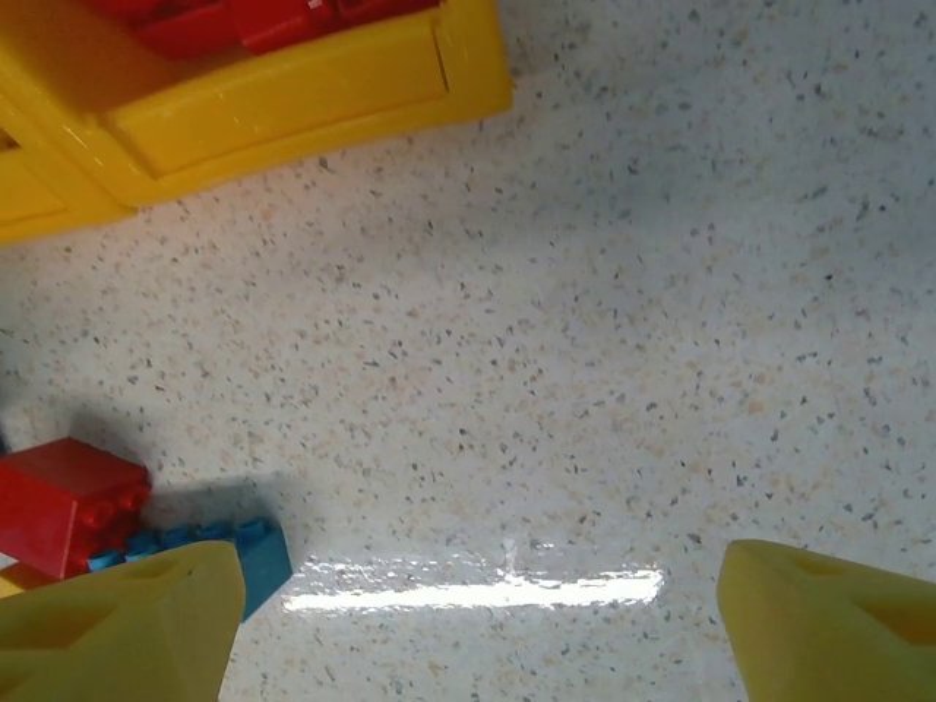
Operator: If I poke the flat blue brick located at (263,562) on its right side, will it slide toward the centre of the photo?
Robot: no
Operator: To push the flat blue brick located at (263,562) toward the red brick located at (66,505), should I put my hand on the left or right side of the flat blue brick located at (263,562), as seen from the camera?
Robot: right
